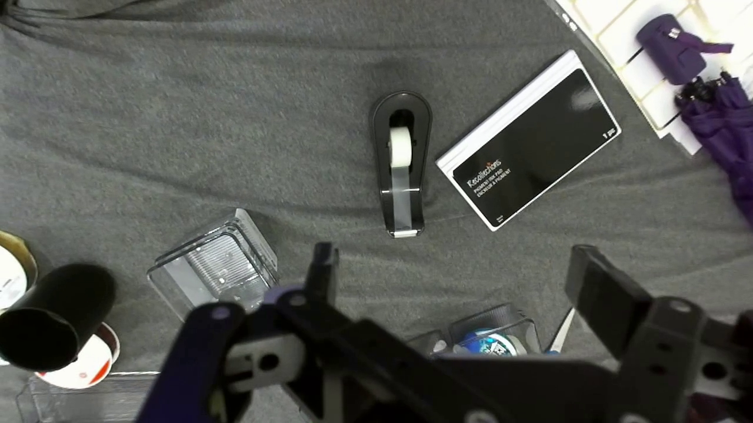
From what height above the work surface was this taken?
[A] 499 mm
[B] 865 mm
A
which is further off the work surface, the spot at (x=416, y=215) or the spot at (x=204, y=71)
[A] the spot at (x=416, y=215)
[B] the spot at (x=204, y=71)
A
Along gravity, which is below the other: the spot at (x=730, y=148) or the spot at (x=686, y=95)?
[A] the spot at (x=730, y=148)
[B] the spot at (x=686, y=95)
B
